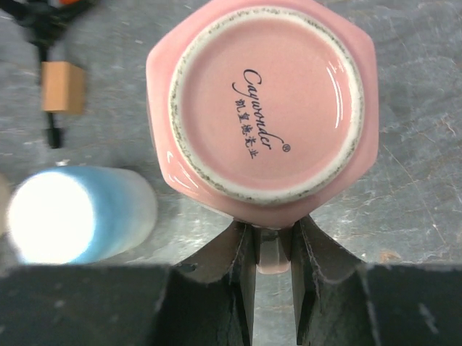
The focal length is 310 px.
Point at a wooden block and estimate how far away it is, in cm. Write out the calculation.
Pixel: (62, 74)
Edges: (63, 61), (63, 112)
Apparent size = 112 − 61 = 51 px
Actual size ≈ 5.2 cm
Distance = focal length × actual size ÷ apparent size = 310 × 5.2 ÷ 51 = 31.6 cm
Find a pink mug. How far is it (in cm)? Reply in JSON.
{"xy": [262, 66], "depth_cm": 8.0}
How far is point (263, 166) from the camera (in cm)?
8.1
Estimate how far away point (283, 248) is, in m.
0.12
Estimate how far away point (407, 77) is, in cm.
30.7
